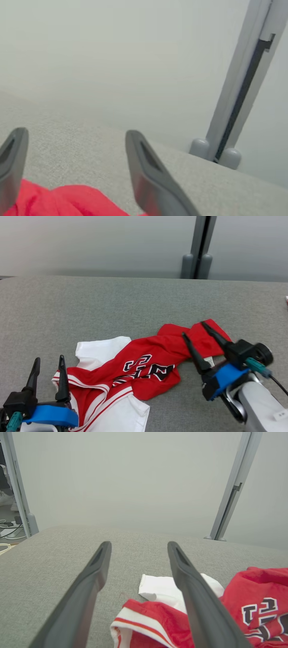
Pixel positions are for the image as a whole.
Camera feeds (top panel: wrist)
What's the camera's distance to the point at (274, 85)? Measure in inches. 21.8
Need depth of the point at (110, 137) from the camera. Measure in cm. 37.3
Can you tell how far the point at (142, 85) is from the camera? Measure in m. 0.650
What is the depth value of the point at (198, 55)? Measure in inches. 22.8
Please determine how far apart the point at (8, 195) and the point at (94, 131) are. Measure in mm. 314
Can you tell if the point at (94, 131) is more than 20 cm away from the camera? Yes
